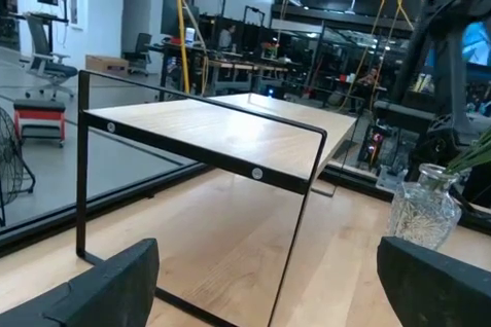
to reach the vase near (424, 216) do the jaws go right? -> yes
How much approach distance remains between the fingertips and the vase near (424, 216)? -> 0.244 meters
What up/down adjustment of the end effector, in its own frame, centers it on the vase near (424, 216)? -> down 0.102 meters
